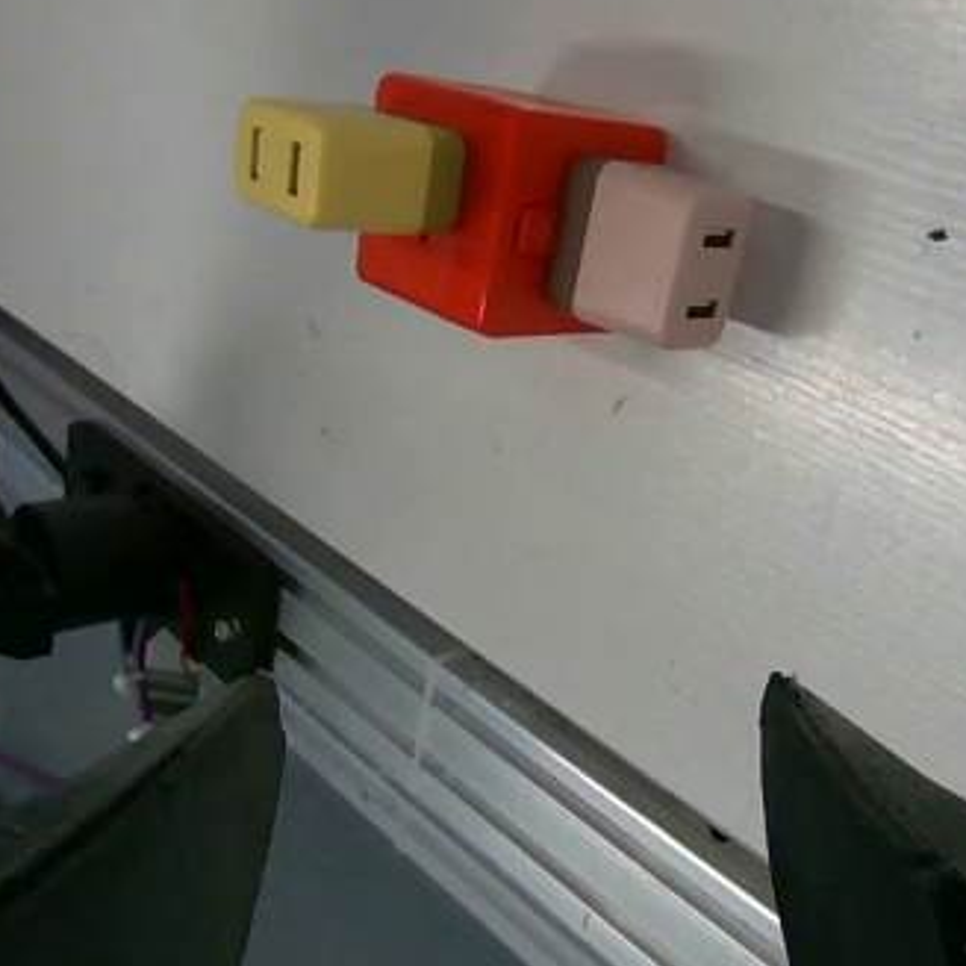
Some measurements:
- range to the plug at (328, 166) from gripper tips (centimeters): 17.1
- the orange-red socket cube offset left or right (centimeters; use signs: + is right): -1.6
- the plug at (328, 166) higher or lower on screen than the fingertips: higher
